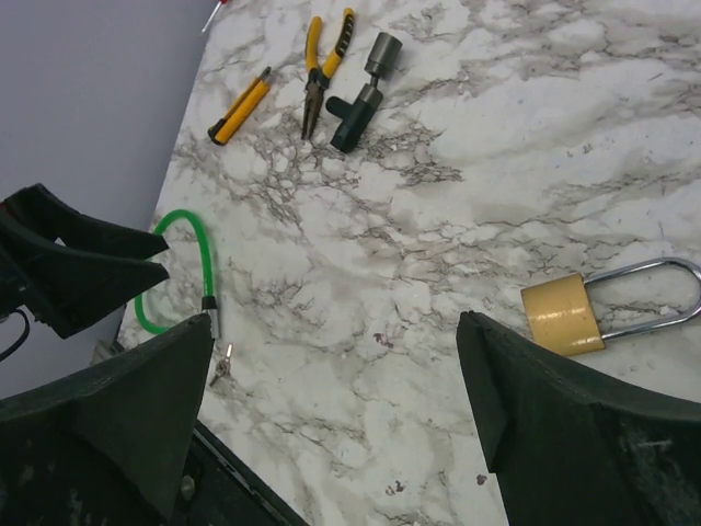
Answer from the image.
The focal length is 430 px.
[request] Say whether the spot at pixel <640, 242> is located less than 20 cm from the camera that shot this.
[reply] No
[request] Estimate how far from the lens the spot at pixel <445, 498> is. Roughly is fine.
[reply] 36 cm
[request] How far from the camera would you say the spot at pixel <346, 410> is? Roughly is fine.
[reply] 43 cm
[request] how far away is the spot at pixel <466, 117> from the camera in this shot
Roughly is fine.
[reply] 41 cm
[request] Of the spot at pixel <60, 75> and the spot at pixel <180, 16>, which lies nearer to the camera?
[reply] The spot at pixel <60, 75>
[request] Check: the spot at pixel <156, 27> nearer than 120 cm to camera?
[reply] Yes
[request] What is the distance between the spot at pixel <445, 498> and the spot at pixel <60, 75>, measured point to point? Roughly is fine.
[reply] 77 cm
